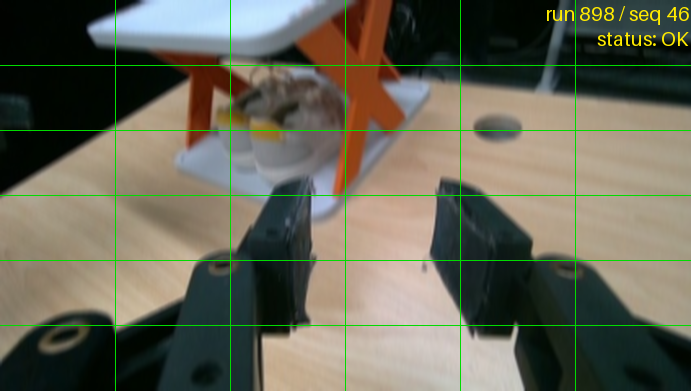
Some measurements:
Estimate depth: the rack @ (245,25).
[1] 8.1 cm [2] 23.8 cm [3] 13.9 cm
2
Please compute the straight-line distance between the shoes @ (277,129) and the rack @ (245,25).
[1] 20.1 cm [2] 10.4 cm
2
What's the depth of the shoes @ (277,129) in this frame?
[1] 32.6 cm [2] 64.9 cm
1
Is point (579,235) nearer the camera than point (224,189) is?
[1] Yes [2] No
1
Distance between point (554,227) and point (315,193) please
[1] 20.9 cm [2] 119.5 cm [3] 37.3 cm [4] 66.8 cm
1
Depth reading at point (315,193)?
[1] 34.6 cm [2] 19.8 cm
1
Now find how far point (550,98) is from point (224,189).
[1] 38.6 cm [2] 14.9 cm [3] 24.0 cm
1
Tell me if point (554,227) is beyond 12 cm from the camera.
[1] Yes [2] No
1
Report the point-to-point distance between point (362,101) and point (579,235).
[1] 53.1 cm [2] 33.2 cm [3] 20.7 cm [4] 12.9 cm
3
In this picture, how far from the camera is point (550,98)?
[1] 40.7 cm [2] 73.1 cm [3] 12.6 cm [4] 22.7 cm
1
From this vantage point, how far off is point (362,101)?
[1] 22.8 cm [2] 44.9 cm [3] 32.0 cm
3
